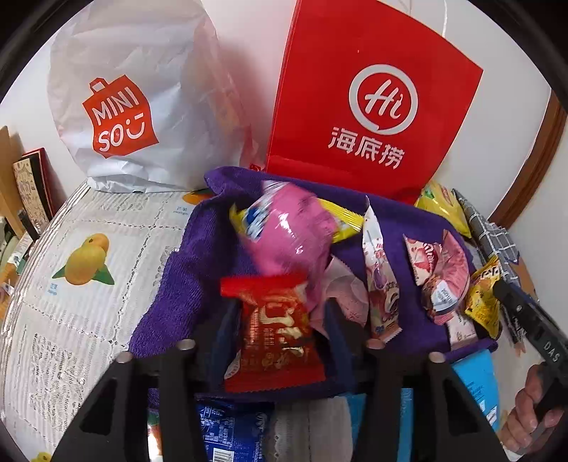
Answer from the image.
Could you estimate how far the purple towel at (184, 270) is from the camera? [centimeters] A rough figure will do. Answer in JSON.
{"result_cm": 13}
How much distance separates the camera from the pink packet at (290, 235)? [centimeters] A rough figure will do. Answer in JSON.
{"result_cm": 15}
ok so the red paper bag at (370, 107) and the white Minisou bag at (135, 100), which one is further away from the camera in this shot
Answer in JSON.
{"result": "red paper bag"}
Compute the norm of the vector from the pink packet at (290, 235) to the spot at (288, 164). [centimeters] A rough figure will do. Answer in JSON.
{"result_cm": 13}
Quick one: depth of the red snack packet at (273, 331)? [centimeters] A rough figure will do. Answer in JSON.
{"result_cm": 11}
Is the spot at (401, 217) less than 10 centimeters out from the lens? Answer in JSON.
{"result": false}
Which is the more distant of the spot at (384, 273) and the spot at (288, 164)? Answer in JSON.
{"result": "spot at (288, 164)"}
